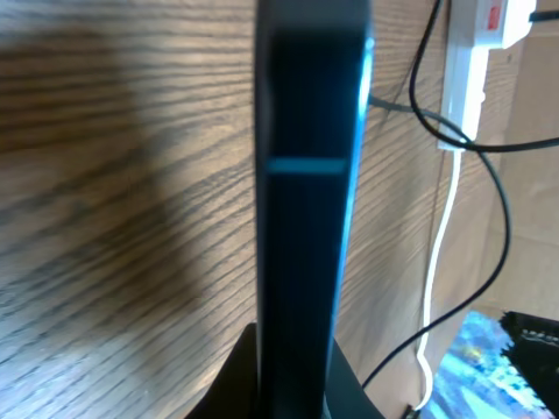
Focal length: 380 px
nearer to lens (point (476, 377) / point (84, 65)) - Point (84, 65)
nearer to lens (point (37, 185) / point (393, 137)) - Point (37, 185)
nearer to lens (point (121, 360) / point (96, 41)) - Point (96, 41)
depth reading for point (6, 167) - 10 cm
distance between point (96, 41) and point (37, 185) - 5 cm
